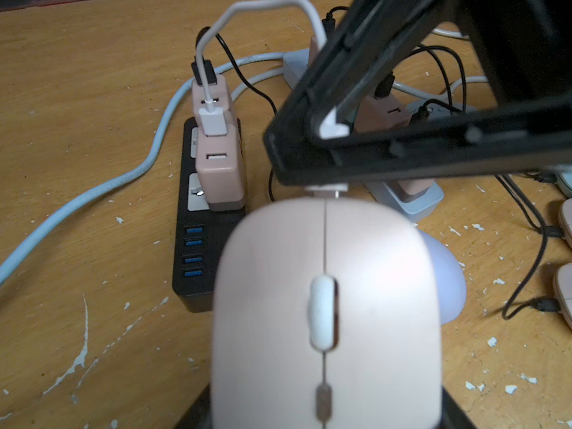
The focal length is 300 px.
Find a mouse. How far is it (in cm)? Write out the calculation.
Pixel: (327, 378)
Edges: (212, 337), (440, 337)
Size in the image = 440 - 212 = 228 px
Actual size ≈ 5.2 cm
Depth = focal length · actual size / size in the image = 300 · 5.2 / 228 = 6.8 cm
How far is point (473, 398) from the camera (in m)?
0.200
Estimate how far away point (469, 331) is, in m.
0.222
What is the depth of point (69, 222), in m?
0.235
